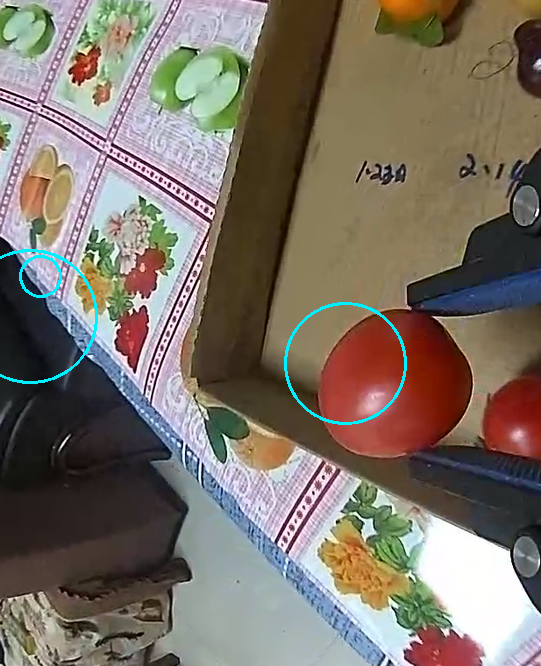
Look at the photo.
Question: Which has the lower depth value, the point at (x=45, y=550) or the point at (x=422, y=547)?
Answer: The point at (x=422, y=547) is nearer the lens.

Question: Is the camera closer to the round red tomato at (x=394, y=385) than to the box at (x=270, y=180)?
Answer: yep

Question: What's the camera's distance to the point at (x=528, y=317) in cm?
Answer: 16.9 centimeters or so.

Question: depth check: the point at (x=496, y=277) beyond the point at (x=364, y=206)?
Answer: nope

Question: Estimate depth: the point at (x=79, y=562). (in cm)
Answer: Maybe 122.4 centimeters.

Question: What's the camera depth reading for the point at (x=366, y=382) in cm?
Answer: The depth is 10.9 centimeters.

